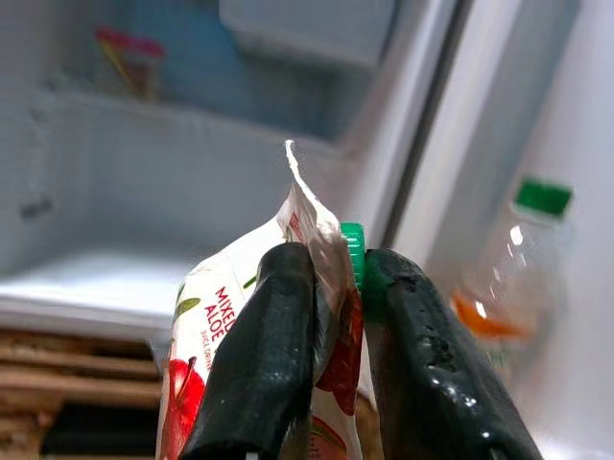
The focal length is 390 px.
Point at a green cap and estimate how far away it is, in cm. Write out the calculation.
Position in the image: (549, 198)
Opposite edges: (519, 189), (567, 203)
Size in pixels = sqrt((567 - 519)^2 + (203 - 189)^2) = 50 px
Physical size: about 3.0 cm
Distance from the camera = focal length * physical size / size in pixels = 390 * 3.0 / 50 = 23.4 cm
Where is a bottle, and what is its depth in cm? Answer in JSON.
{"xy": [508, 299], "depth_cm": 23.6}
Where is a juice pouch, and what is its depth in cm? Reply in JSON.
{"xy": [216, 289], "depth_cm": 13.7}
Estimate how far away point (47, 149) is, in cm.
40.8
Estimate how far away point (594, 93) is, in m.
0.24
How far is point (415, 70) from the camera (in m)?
0.37
